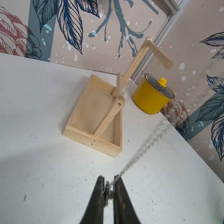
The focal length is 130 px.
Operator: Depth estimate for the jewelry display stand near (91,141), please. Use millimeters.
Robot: 311 mm.
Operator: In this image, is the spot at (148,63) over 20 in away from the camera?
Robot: Yes.
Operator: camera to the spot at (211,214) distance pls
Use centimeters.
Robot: 38.8 cm.
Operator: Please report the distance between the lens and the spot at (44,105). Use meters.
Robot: 0.337 m.
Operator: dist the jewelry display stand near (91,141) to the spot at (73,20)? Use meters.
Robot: 0.444 m.
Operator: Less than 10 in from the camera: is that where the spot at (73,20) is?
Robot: No.
